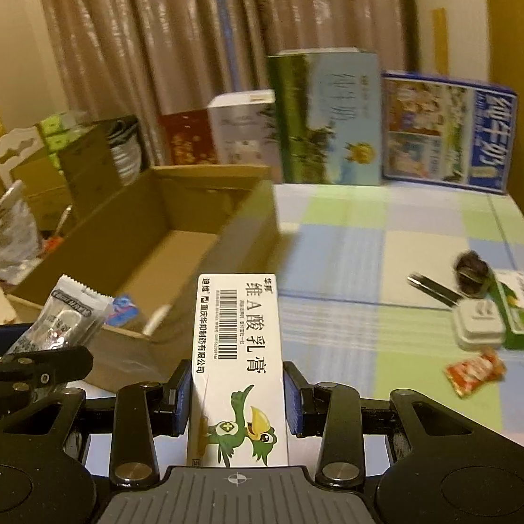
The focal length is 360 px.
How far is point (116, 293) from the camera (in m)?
0.522
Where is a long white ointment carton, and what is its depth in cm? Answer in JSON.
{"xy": [240, 336], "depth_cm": 14.0}
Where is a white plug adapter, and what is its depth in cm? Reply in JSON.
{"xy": [479, 331], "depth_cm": 33.3}
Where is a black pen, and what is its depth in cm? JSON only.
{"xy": [434, 289], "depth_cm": 41.7}
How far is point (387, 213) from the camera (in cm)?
58.3
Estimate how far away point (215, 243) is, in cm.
35.0
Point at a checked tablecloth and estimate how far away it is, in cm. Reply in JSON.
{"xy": [379, 260], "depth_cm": 49.1}
